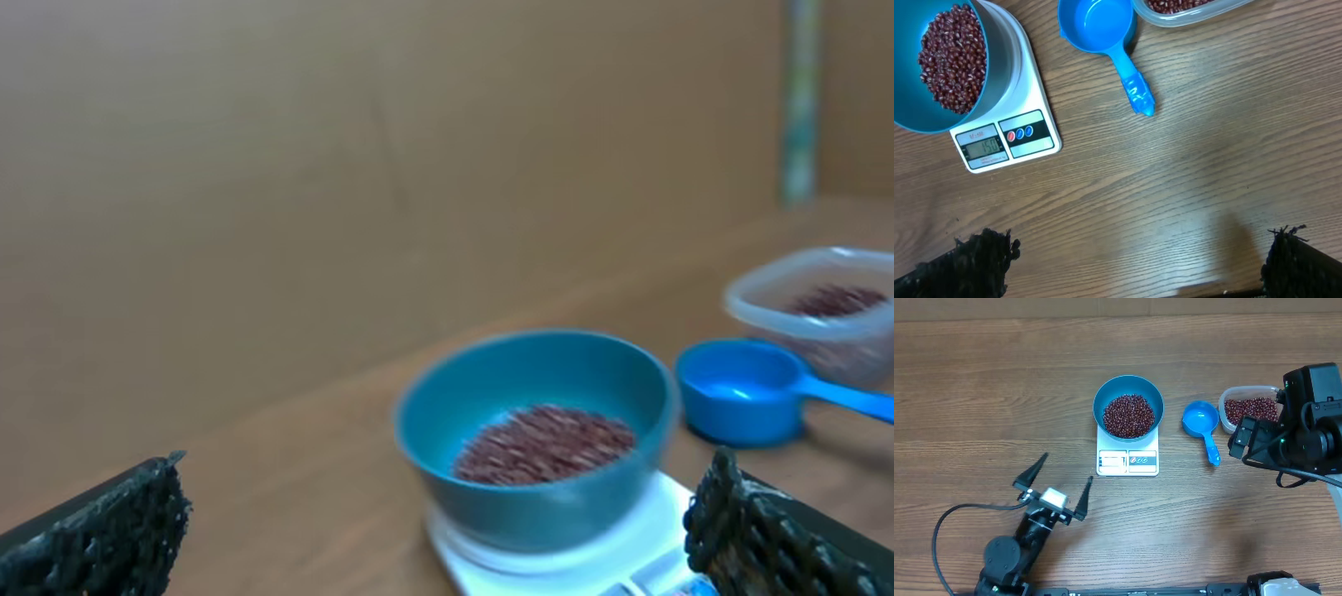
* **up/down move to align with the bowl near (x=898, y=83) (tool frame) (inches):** 0.4 up
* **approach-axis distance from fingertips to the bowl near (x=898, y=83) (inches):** 9.9
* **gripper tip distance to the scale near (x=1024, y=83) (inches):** 12.5
